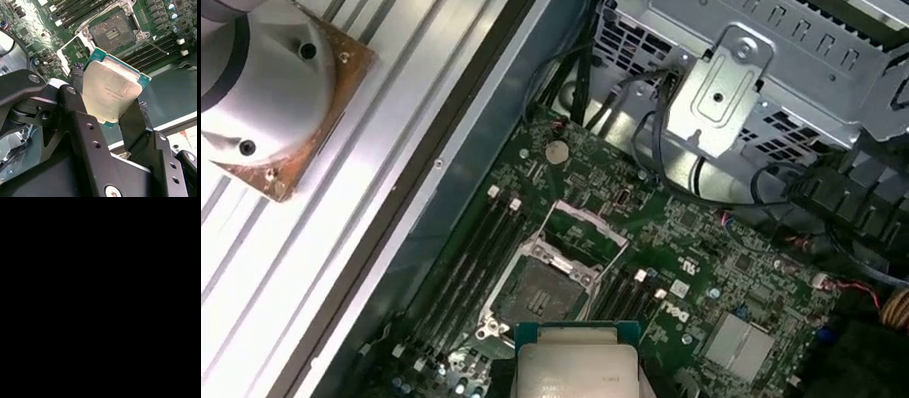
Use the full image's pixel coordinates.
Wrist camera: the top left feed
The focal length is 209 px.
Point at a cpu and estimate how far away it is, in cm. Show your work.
Location: (112, 89)
Edges: (83, 75), (131, 103)
Size in pixels = √((131 − 83)² + (103 − 75)²) = 56 px
Real size ≈ 3.9 cm
Depth = focal length × real size / size in pixels = 209 × 3.9 / 56 = 14.6 cm
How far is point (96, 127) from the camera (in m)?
0.089
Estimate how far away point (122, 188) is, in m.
0.066
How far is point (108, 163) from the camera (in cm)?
7.3
